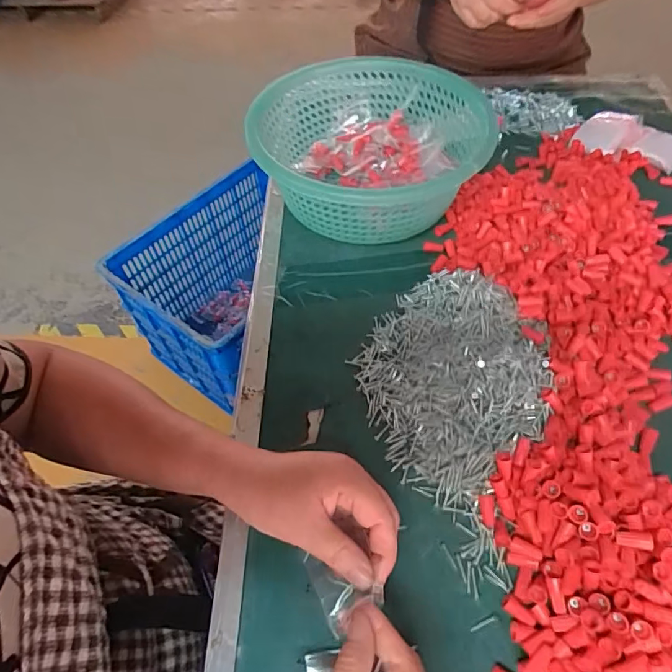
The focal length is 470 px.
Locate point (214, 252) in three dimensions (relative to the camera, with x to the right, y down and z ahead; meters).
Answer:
(-0.388, -0.267, 1.513)

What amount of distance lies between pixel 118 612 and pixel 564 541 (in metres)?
0.31

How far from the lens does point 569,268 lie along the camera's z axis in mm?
502

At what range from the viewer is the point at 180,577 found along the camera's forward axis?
0.40 m

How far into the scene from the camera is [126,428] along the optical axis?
0.35 m

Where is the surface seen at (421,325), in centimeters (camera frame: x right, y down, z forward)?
(8.6, -1.0, 47.1)

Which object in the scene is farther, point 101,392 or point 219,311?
point 219,311

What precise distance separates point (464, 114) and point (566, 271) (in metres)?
0.25

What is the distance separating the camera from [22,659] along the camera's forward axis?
0.701 feet

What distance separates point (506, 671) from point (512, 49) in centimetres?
95.4

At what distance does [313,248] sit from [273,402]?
20.8 centimetres

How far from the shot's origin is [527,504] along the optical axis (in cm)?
35.4

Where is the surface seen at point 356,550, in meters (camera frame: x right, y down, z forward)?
(0.013, 0.131, 0.289)

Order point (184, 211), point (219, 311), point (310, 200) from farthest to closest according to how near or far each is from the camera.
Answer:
point (219, 311)
point (184, 211)
point (310, 200)

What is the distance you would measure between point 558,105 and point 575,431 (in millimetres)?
561

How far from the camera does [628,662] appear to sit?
290 millimetres

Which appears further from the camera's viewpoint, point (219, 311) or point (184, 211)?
point (219, 311)

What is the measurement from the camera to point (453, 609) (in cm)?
33.5

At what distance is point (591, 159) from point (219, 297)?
121.3 centimetres

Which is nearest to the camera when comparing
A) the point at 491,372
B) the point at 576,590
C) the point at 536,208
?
the point at 576,590

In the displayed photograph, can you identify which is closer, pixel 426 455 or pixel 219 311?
pixel 426 455

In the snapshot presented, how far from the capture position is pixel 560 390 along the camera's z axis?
40.2 cm

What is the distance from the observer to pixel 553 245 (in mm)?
514
